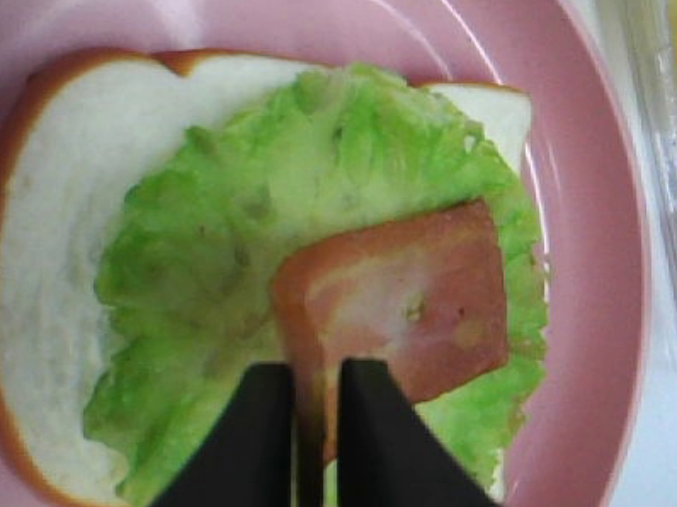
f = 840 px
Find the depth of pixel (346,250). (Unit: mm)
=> About 174mm.
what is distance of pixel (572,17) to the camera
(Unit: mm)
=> About 217mm.
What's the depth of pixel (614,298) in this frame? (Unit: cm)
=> About 23.6cm.
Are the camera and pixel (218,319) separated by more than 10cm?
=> Yep.
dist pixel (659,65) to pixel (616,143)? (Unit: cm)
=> About 6.6cm.
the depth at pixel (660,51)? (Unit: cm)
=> About 27.7cm.
